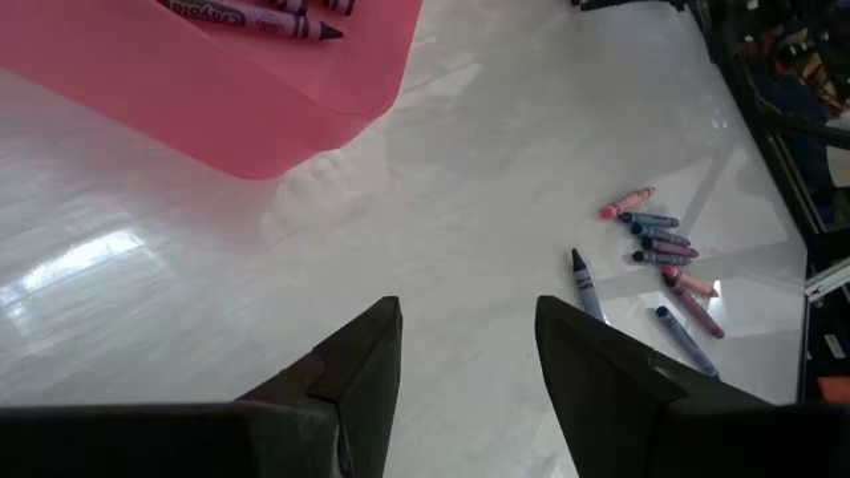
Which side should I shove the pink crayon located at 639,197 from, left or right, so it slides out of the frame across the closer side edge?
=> left
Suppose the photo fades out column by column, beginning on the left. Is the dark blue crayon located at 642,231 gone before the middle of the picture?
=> no
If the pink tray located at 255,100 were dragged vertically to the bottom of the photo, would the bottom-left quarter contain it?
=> yes
